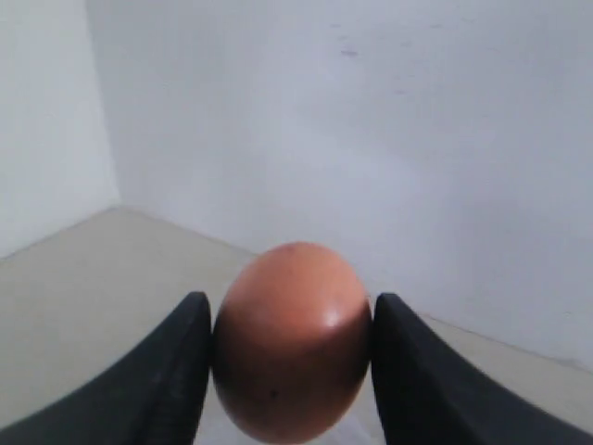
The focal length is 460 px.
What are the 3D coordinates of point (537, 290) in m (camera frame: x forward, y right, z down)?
(0.494, 0.260, 0.093)

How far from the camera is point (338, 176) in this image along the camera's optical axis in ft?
1.869

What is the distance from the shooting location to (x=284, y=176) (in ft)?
2.021

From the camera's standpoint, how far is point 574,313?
0.483m

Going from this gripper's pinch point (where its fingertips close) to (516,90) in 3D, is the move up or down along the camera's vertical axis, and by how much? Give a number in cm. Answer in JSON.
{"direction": "up", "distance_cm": 13.7}

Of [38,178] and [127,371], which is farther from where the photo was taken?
[38,178]

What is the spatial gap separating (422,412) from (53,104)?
73.6 cm

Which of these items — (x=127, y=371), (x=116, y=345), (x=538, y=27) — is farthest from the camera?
(x=116, y=345)

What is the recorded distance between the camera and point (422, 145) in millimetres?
496

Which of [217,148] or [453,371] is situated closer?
[453,371]

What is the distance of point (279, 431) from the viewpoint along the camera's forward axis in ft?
0.338

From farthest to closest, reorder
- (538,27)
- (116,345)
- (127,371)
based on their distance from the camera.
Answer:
(116,345), (538,27), (127,371)

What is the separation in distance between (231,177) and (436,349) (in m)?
0.598

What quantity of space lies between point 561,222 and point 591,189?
0.043m

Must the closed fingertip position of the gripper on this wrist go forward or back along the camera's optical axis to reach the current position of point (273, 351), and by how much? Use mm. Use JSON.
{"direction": "back", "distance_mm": 20}

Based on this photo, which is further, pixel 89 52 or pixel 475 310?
pixel 89 52

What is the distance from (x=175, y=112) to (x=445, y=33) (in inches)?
15.65

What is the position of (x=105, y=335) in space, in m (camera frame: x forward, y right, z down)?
(0.536, -0.221, 0.153)

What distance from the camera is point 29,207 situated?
0.713 meters

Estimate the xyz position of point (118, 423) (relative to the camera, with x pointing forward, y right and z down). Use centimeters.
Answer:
(6.4, -2.5, 3.0)

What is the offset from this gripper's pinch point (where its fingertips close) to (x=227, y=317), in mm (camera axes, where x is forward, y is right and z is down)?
(-11, -16, -5)

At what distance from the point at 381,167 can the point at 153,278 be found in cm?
35.1

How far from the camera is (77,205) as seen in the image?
0.787m

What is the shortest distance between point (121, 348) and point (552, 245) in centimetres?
47.1

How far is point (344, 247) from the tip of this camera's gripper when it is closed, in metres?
0.498

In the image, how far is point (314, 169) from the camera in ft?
1.919

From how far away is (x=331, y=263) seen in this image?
0.374ft
